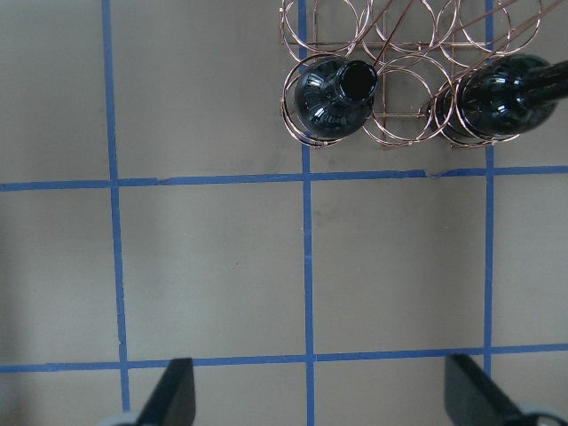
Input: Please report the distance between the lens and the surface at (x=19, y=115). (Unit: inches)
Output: 20.2
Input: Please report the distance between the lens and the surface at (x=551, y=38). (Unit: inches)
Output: 20.6
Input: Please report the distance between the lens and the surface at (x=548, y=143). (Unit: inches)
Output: 20.9
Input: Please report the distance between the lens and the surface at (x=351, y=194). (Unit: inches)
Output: 20.9
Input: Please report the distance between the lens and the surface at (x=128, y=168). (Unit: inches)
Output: 20.6
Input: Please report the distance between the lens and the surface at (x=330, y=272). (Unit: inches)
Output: 21.2
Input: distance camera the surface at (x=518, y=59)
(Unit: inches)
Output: 14.2
